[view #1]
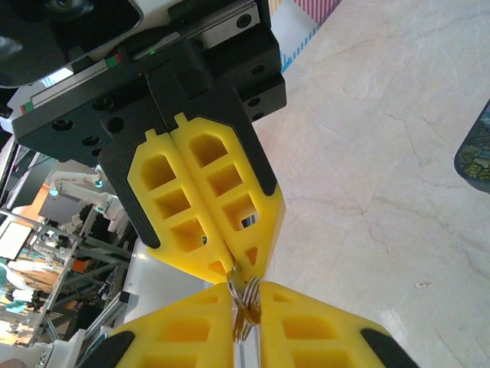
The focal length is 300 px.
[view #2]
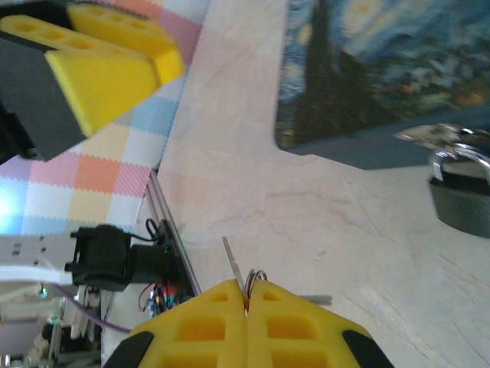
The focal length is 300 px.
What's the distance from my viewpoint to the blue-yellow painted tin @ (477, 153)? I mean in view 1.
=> Approx. 15.4 centimeters.
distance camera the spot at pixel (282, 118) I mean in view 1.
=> Approx. 53.6 centimeters.
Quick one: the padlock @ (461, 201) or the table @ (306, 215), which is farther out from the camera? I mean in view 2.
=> The table.
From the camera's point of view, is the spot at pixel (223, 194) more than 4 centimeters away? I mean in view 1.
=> Yes.
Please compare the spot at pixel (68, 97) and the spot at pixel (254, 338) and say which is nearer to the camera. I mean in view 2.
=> The spot at pixel (254, 338).
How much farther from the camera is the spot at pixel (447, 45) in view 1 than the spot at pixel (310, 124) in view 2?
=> 14.7 centimeters.
